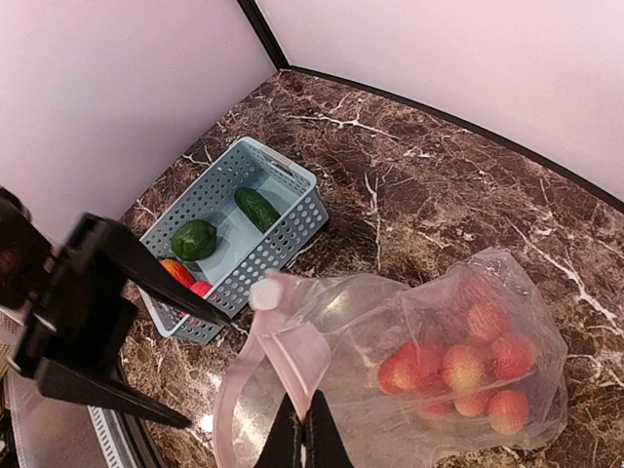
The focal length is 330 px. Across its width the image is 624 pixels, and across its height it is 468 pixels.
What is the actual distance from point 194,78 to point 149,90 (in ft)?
0.384

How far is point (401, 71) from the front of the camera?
545 millimetres

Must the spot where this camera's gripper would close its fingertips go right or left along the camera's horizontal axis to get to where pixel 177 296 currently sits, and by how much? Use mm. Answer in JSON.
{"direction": "left", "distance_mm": 62}

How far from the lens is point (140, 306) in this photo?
56.0 cm

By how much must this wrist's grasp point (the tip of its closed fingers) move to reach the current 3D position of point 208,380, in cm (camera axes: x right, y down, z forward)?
(-13.6, 15.7, 34.0)

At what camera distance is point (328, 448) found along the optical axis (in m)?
0.064

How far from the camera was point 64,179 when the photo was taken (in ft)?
2.142

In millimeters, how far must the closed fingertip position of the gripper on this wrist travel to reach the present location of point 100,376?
116

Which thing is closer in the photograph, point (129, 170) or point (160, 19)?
point (160, 19)

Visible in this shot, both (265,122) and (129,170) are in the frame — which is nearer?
(265,122)

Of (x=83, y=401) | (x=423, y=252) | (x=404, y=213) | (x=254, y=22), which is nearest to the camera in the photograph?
(x=83, y=401)

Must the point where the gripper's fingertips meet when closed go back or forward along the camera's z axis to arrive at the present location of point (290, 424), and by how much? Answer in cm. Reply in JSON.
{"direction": "back", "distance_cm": 2.0}

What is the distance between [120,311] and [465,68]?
52.8 cm

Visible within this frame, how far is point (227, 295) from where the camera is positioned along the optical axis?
0.434m

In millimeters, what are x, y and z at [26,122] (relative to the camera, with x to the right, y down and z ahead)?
(-606, -246, 530)

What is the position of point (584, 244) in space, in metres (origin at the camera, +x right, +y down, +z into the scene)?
(0.358, 0.012, 0.320)

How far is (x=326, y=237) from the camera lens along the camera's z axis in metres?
0.484

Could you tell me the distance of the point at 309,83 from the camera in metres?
0.721

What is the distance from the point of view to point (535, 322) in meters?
0.299

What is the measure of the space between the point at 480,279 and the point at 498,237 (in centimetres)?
7.2

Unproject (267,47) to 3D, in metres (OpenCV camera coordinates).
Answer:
(-0.094, -0.501, 0.795)

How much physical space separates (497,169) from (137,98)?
2.468 feet

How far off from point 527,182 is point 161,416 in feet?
1.610

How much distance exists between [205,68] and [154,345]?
645 millimetres

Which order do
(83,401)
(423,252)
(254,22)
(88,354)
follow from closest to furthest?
1. (83,401)
2. (88,354)
3. (423,252)
4. (254,22)

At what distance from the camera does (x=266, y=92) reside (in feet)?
2.549

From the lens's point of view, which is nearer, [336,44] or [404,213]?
[404,213]
